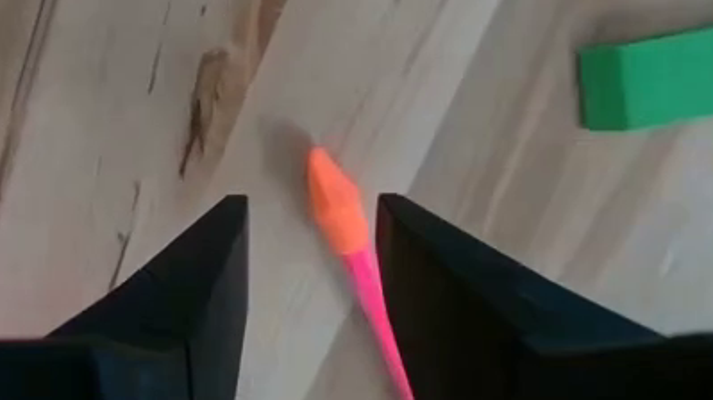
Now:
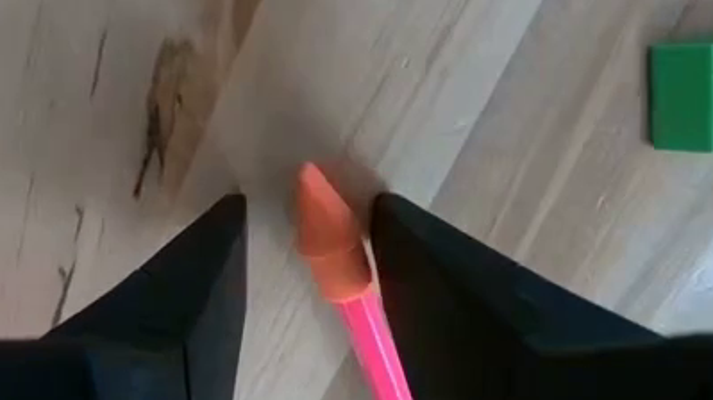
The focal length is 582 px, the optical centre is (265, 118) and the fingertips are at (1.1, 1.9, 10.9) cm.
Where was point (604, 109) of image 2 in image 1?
[546, 102]
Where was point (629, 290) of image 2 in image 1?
[576, 252]
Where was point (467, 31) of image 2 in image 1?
[437, 41]
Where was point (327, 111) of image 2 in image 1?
[331, 104]
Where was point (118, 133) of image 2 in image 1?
[168, 124]
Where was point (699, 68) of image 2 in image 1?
[614, 65]
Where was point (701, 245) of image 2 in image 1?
[630, 210]
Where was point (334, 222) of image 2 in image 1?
[338, 189]
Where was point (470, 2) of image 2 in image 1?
[438, 18]
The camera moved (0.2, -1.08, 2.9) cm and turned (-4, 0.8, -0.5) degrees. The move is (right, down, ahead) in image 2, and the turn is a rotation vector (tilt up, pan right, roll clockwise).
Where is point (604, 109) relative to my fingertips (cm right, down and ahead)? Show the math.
Match in image 1: (546, 102)
Lens distortion: small
With the camera's turn undone = (546, 102) rotated by (4, -0.8, 0.5) degrees = (538, 64)
Shift in x = 538 - 604 = -66 px
Pixels from centre = 538 - 265 = 273 px
Depth = (focal length * move right - pixels from centre * move ahead) / shift = (582 * 0.2 - 273 * 2.9) / (-66) = (116.4 - 791.7) / (-66) = -675.3 / (-66) = 10.2 cm
Right of the camera = (x - centre x) * depth / focal length = (604 - 265) * 10.2 / 582 = 5.9 cm
Down from the camera = (y - centre y) * depth / focal length = (109 - 118) * 10.2 / 582 = -0.2 cm
Offset = (right, down, depth) - fingertips = (5.9, -0.2, 10.2) - (1.1, 1.9, 10.9) = (4.8, -2.1, -0.7) cm
Is that point where the fingertips would close? no
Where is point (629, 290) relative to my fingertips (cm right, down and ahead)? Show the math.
Match in image 1: (576, 252)
Lens distortion: small
With the camera's turn undone = (576, 252) rotated by (4, -0.8, 0.5) degrees = (561, 212)
Shift in y = 212 - 290 = -78 px
Pixels from centre = 212 - 118 = 94 px
Depth = (focal length * move down - pixels from centre * move ahead) / shift = (582 * (-1.08) - 94 * 2.9) / (-78) = (-628.56 - 272.6) / (-78) = -901.16 / (-78) = 11.6 cm
Right of the camera = (x - centre x) * depth / focal length = (629 - 265) * 11.6 / 582 = 7.3 cm
Down from the camera = (y - centre y) * depth / focal length = (290 - 118) * 11.6 / 582 = 3.4 cm
Offset = (right, down, depth) - fingertips = (7.3, 3.4, 11.6) - (1.1, 1.9, 10.9) = (6.2, 1.5, 0.7) cm
Is that point where the fingertips would close? no
